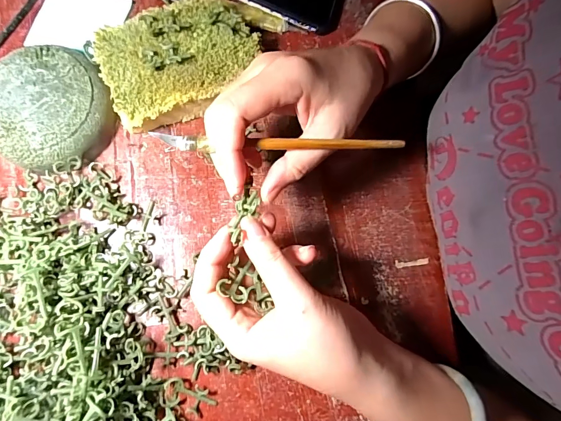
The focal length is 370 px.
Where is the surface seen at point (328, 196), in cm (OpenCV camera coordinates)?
(4.1, -1.3, 33.2)

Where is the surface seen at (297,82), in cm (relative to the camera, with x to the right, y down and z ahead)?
(0.9, -7.4, 21.6)

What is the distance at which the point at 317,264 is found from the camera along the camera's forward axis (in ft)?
1.041

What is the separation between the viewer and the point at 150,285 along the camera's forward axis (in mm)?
293

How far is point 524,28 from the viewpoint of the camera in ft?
0.744

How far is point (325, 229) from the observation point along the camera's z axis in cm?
32.5

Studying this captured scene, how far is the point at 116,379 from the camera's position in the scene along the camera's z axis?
0.822 ft

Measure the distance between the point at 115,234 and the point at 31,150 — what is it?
92 mm

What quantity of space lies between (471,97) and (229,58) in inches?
7.13

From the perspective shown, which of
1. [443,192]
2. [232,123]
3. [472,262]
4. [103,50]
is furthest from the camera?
[103,50]

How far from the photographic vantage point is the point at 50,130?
0.900 ft

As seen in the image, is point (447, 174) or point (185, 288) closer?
point (447, 174)

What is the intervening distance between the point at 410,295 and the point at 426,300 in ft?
0.046

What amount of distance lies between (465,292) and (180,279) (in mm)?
205

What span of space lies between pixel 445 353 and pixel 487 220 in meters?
0.130

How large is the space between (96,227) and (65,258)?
0.038 meters

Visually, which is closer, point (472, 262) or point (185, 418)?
point (472, 262)

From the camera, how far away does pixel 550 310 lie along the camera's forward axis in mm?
209

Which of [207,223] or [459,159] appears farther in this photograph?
[207,223]

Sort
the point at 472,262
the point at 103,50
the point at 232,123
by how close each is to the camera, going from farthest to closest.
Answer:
the point at 103,50 → the point at 472,262 → the point at 232,123

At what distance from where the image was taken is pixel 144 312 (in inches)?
11.38

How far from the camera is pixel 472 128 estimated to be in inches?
9.77

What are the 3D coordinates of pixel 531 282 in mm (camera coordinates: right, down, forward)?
(136, 39, 217)
